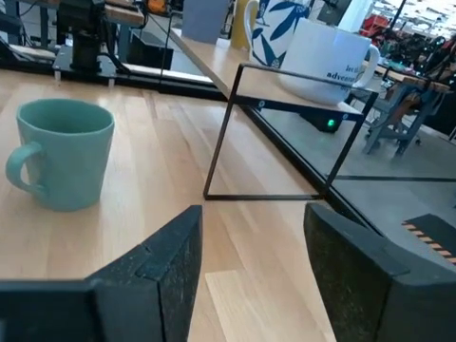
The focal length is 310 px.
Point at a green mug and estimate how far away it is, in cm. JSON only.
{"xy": [65, 171], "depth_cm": 28.1}
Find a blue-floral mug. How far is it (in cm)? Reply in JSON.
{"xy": [280, 13], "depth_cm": 47.5}
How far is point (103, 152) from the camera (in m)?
0.301
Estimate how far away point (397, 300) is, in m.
0.056
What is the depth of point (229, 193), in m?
0.421
